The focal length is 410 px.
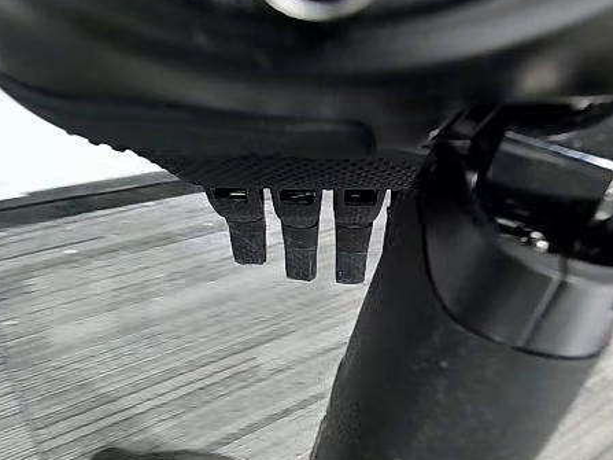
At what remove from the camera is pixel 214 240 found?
0.593 metres

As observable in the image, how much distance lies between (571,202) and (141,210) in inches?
22.28

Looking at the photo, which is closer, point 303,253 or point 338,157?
point 338,157

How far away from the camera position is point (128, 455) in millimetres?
503

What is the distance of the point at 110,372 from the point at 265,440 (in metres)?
0.219

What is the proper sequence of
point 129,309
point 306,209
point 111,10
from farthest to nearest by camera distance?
1. point 129,309
2. point 306,209
3. point 111,10

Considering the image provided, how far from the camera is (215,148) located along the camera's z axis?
0.215 feet

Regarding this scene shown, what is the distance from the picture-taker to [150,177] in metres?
0.512

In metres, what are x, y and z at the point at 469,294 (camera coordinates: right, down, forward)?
(0.024, 0.010, 0.059)

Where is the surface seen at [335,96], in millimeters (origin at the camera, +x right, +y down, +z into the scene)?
(4, -17, 55)

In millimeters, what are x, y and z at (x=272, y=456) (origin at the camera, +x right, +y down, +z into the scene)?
(-47, 313, 559)

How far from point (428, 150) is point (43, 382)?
580 mm

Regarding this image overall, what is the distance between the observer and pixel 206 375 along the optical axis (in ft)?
1.819

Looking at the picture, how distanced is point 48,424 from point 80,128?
0.565 meters

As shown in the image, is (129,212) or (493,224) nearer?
(493,224)

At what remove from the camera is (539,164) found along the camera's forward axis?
0.059m

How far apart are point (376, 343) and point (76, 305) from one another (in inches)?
21.45

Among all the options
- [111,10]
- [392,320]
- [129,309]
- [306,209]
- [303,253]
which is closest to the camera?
[111,10]

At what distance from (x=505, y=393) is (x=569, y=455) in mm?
894

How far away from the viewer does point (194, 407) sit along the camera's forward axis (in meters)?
0.542

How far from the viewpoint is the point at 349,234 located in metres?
0.144

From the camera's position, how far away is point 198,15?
0.049m
